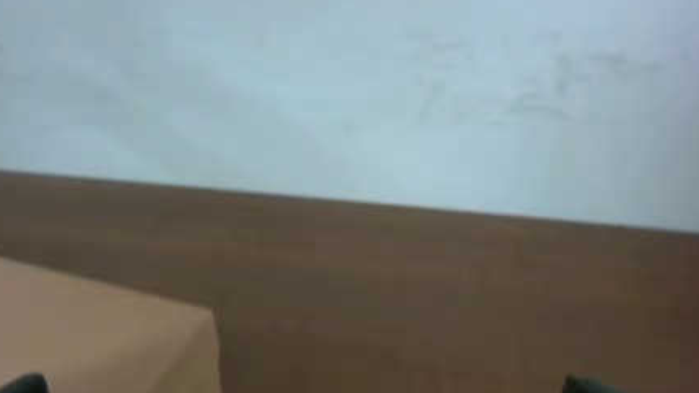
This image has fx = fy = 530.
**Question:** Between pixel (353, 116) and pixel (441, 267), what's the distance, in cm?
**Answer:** 20.2 centimetres

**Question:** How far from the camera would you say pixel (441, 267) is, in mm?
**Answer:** 549 millimetres

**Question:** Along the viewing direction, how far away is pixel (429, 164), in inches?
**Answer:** 25.1 inches

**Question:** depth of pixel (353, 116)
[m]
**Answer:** 0.620 metres

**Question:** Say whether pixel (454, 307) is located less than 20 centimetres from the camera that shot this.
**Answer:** no

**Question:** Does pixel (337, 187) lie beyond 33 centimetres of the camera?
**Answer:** yes

